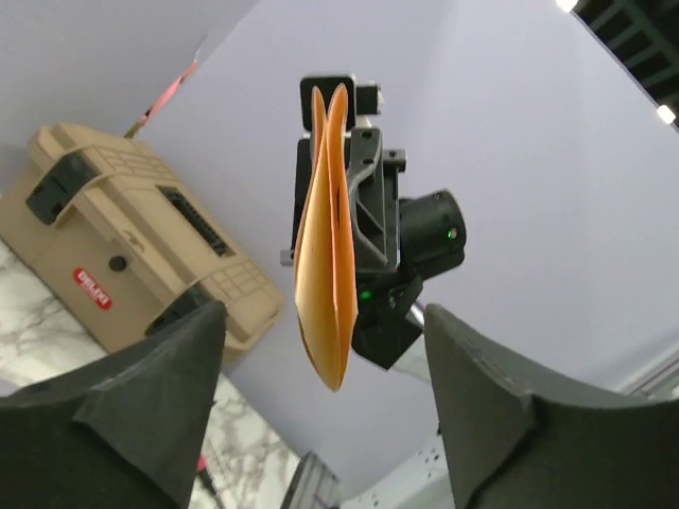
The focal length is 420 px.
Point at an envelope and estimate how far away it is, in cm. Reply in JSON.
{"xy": [326, 301], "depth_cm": 13.9}
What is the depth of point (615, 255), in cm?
76.1
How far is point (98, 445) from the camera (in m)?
0.071
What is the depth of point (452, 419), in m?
0.112
